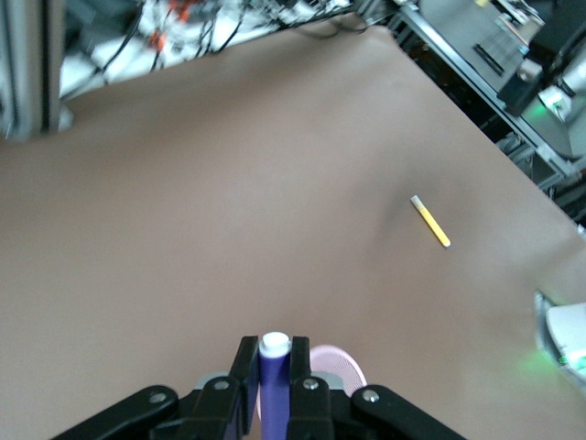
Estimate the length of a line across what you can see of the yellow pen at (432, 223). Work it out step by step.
Actual size ≈ 13.2 cm
Edges: (413, 197), (448, 246)
Apparent size = sqrt((448 - 413)^2 + (246 - 197)^2) = 60 px
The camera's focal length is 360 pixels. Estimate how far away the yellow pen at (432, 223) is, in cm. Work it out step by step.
Distance = focal length * actual size / apparent size = 360 * 13.2 / 60 = 79.2 cm
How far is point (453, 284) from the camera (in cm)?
71.7
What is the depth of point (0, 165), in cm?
39.4
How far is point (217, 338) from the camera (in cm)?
41.9
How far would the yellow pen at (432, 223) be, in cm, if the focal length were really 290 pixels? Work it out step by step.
Distance = focal length * actual size / apparent size = 290 * 13.2 / 60 = 63.8 cm
